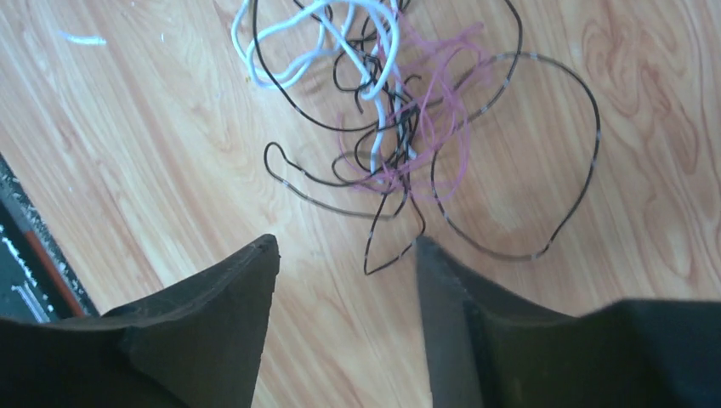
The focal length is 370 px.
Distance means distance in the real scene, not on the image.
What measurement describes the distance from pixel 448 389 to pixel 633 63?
6.38 inches

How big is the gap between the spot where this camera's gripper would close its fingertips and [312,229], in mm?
71

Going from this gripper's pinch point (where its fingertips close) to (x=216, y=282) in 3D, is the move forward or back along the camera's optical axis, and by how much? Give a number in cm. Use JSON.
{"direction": "back", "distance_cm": 5.4}

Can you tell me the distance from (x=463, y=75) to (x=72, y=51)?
234 mm

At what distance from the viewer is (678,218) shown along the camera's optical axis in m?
0.172

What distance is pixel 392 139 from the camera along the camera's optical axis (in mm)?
192

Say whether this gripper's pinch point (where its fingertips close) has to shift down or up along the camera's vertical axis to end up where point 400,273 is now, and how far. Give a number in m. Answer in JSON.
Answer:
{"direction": "down", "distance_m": 0.023}

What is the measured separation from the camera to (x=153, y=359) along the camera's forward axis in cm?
6.2

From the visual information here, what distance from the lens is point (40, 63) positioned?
0.230m

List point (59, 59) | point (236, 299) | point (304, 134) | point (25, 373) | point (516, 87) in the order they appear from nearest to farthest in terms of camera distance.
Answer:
point (25, 373) < point (236, 299) < point (516, 87) < point (304, 134) < point (59, 59)

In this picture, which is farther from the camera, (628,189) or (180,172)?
(180,172)

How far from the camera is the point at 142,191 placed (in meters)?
0.238

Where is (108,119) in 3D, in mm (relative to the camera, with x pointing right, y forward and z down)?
(-158, 229, -52)

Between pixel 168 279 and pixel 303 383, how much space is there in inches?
4.64

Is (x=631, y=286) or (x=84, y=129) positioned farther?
(x=84, y=129)

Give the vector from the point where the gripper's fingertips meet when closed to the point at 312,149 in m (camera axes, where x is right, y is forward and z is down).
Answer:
(-0.019, 0.055, -0.047)

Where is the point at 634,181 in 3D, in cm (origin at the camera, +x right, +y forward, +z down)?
(13.2, 17.2, -1.0)

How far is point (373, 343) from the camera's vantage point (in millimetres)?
228

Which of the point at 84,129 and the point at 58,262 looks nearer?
the point at 84,129

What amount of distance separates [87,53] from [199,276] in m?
0.204

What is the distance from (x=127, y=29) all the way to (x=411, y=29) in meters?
0.164

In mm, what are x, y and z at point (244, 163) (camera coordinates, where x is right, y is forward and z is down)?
(-66, 216, -23)

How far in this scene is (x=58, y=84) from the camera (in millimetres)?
231

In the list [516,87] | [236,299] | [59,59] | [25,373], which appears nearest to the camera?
[25,373]

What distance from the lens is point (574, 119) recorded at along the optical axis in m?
0.171

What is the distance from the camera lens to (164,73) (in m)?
0.212
